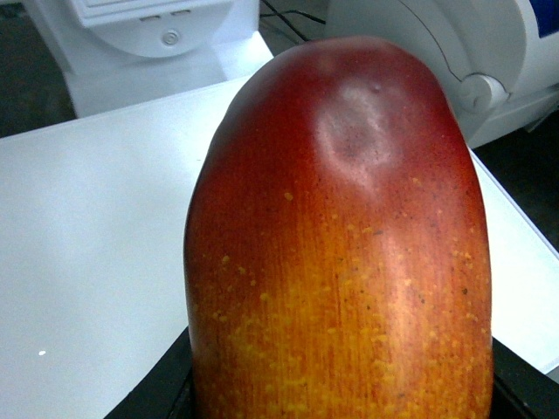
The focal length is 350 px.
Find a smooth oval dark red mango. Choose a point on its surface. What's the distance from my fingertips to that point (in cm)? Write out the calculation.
Where the fingertips would meet: at (319, 296), depth ≈ 10.0 cm
Smooth oval dark red mango: at (341, 253), depth ≈ 5.8 cm
Forward = object depth − fingertip depth = 5.8 − 10.0 = -4.2 cm
Right of the fingertips ≈ 0.0 cm
Down from the fingertips ≈ -1.7 cm
Straight-line distance = √(forward² + right² + down²) = √((-4.2)² + 0.0² + (-1.7)²) = 4.5 cm
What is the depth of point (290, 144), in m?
0.063
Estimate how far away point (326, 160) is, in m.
0.062
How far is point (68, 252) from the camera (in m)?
0.213
